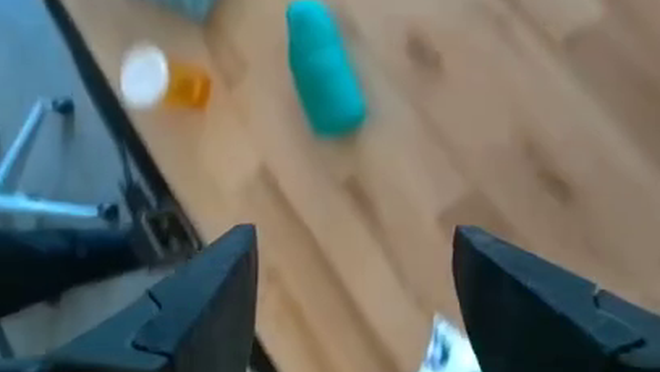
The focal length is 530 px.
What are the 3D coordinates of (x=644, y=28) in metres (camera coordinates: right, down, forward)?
(0.200, -0.100, 0.332)

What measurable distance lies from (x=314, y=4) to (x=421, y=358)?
277 millimetres

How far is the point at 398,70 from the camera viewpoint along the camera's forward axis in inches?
15.63

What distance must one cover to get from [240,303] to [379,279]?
32.9 cm

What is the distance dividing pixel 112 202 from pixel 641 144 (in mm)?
1582

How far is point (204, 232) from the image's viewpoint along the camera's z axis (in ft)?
1.555

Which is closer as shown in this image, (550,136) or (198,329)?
(198,329)

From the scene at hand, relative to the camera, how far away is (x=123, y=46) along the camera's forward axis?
511 mm

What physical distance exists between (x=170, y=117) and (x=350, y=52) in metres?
0.187

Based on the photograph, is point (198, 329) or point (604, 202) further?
point (604, 202)

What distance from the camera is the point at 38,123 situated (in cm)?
173.3

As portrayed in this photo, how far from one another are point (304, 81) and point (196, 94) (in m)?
0.120

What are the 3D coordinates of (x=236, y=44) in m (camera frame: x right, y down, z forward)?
(-0.083, -0.126, 0.456)

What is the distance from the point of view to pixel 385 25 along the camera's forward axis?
400 millimetres

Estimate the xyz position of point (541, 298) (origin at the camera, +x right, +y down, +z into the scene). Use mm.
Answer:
(29, 15, 74)

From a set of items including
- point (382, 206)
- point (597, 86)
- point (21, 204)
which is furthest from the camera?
point (21, 204)

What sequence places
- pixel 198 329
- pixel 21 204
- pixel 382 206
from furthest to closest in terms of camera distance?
1. pixel 21 204
2. pixel 382 206
3. pixel 198 329

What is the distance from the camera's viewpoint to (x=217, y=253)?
3.53 inches

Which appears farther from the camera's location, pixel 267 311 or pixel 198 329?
pixel 267 311

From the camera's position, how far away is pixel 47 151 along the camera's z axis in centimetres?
176.8

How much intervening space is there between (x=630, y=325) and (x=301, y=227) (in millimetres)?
373

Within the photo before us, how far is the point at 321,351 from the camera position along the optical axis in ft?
1.413

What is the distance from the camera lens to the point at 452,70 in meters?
0.381
